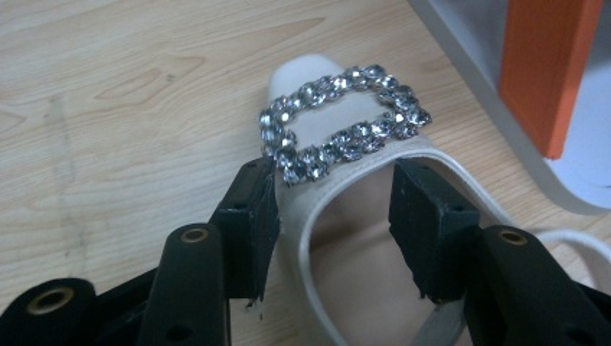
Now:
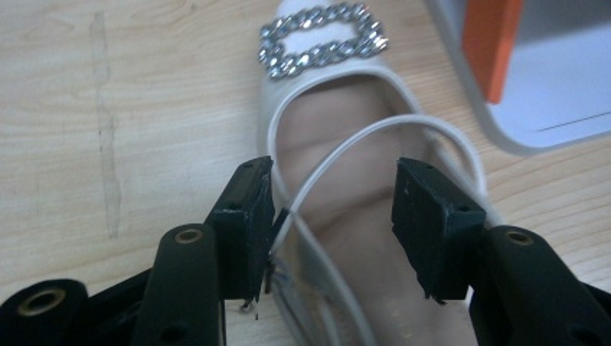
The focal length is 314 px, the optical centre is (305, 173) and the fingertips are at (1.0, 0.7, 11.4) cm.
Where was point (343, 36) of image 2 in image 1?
[368, 113]
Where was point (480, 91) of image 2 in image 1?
[532, 145]
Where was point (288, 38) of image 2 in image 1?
[298, 122]
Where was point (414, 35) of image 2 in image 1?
[434, 82]
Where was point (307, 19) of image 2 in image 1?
[316, 95]
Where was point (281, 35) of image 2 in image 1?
[287, 119]
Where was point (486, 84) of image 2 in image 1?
[542, 138]
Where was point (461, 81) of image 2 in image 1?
[503, 132]
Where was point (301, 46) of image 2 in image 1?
[319, 134]
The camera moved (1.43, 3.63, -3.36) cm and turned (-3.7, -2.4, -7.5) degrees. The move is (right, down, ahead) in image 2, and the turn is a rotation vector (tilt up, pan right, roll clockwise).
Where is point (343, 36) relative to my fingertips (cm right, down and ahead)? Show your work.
Match in image 1: (368, 113)
Lens distortion: small
Without the rotation = (368, 113) rotated by (3.7, 2.4, 7.5) degrees = (392, 101)
Parallax in y = 101 - 36 = 65 px
Pixels from centre = 101 - 173 = -72 px
Depth = (focal length * move down - pixels from centre * move ahead) / parallax = (314 * 3.63 - (-72) * (-3.36)) / 65 = (1139.82 - 241.92) / 65 = 897.9 / 65 = 13.8 cm
Right of the camera = (x - centre x) * depth / focal length = (343 - 305) * 13.8 / 314 = 1.7 cm
Down from the camera = (y - centre y) * depth / focal length = (36 - 173) * 13.8 / 314 = -6.0 cm
Offset = (right, down, depth) - fingertips = (1.7, -6.0, 13.8) - (1.0, 0.7, 11.4) = (0.7, -6.7, 2.4) cm
Is that point where the fingertips would close? no
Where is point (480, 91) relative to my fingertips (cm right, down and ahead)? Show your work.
Match in image 1: (532, 145)
Lens distortion: small
Without the rotation = (532, 145) rotated by (3.7, 2.4, 7.5) degrees = (557, 155)
Parallax in x = 557 - 480 = 77 px
Pixels from centre = 557 - 305 = 252 px
Depth = (focal length * move right - pixels from centre * move ahead) / parallax = (314 * 1.43 - 252 * (-3.36)) / 77 = (449.02 - (-846.72)) / 77 = 1295.74 / 77 = 16.8 cm
Right of the camera = (x - centre x) * depth / focal length = (480 - 305) * 16.8 / 314 = 9.4 cm
Down from the camera = (y - centre y) * depth / focal length = (91 - 173) * 16.8 / 314 = -4.4 cm
Offset = (right, down, depth) - fingertips = (9.4, -4.4, 16.8) - (1.0, 0.7, 11.4) = (8.4, -5.1, 5.4) cm
Is that point where the fingertips would close? no
